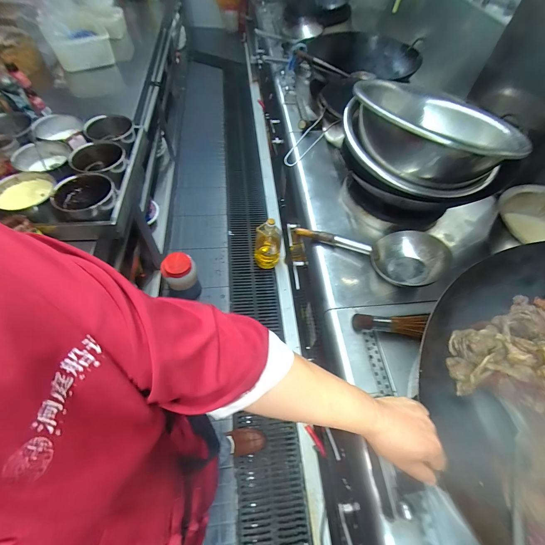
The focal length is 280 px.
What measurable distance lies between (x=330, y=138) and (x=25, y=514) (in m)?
1.276

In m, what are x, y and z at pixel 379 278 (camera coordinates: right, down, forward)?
(0.315, 0.016, 0.817)

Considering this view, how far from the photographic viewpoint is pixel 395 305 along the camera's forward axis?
779mm

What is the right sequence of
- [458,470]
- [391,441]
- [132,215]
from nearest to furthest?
[391,441]
[458,470]
[132,215]

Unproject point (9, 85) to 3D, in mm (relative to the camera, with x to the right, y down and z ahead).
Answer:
(-957, -680, 1015)

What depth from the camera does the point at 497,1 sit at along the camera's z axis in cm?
143.4

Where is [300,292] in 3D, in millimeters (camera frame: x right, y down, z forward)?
(114, 82, 1152)

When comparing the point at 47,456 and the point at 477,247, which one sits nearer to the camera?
the point at 47,456

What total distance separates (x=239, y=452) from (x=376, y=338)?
0.839 m

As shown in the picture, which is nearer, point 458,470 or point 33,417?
point 33,417

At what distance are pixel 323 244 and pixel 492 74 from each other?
1.141m

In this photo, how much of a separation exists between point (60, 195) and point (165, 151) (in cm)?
141.1

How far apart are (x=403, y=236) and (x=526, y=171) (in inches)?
23.87

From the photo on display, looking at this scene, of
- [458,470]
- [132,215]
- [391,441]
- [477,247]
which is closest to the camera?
[391,441]

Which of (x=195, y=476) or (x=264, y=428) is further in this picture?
(x=264, y=428)

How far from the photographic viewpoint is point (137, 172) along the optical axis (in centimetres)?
102.1

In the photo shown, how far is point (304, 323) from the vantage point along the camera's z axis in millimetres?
1155

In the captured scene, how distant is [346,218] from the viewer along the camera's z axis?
938 millimetres

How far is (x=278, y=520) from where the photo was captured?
112.8cm

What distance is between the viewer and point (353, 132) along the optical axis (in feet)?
2.831

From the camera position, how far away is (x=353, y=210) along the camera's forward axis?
100.5 cm

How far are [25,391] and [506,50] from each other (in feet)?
5.739

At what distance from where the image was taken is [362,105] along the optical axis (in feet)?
2.508
